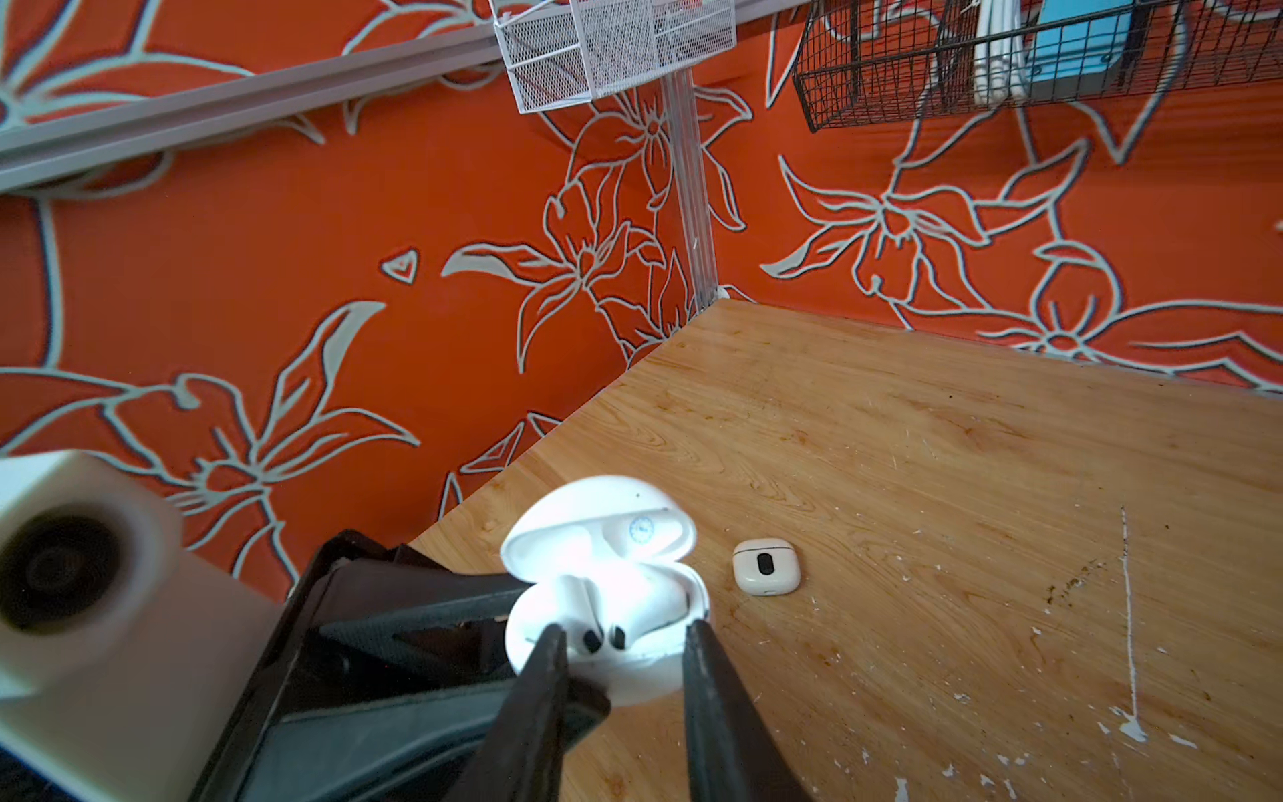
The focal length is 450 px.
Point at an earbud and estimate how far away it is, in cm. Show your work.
Location: (643, 599)
Endpoints: (598, 616), (672, 576)
Apparent size = sqrt((672 - 598)^2 + (616 - 576)^2) = 84 px
Physical size: about 1.8 cm
Distance from the camera = focal length * physical size / apparent size = 450 * 1.8 / 84 = 9.6 cm
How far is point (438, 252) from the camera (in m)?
0.534
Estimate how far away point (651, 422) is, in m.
0.596
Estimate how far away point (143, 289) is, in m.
0.378
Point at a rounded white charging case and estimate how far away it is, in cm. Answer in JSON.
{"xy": [608, 519], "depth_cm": 10.6}
